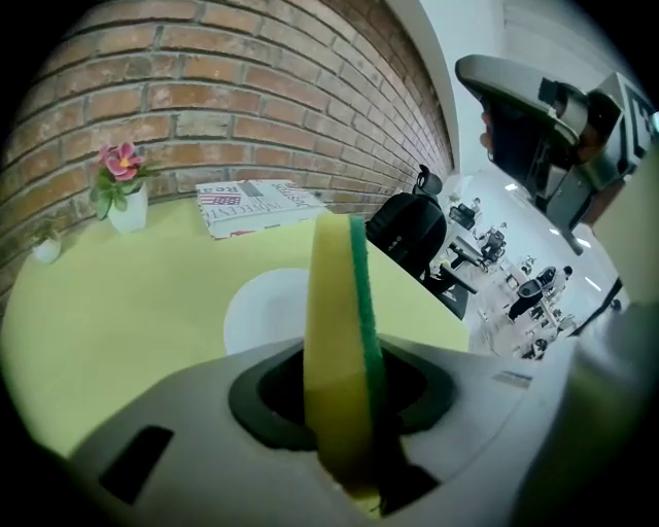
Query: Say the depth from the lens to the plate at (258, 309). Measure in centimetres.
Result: 15.5 cm.
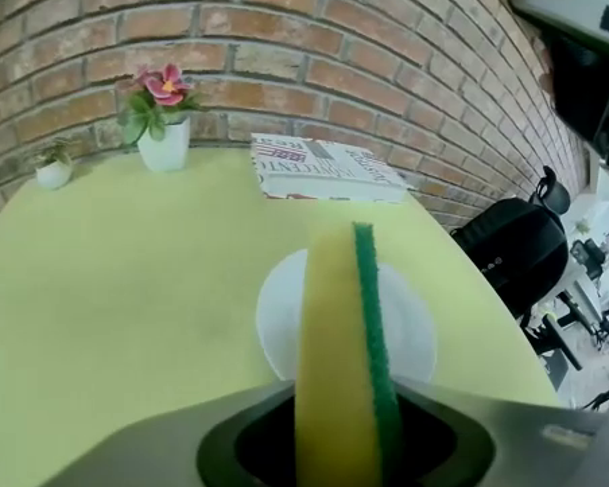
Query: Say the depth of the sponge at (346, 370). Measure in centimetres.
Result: 6.7 cm.
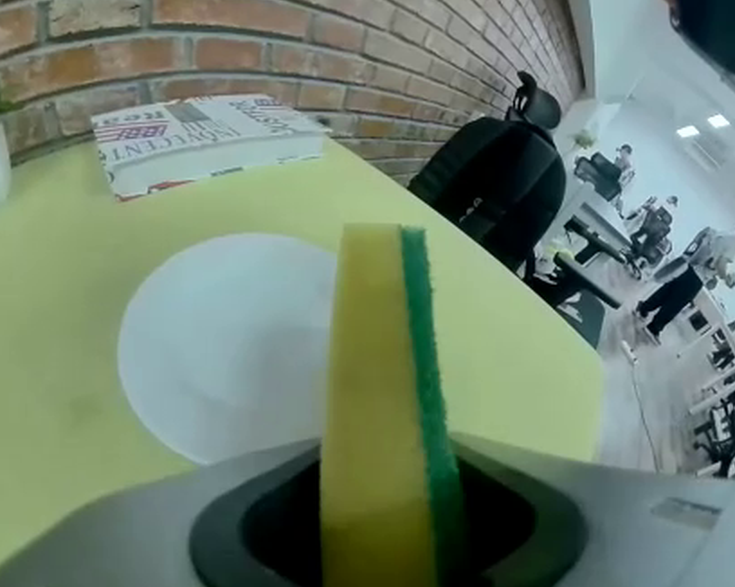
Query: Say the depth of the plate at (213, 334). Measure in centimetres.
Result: 13.8 cm.
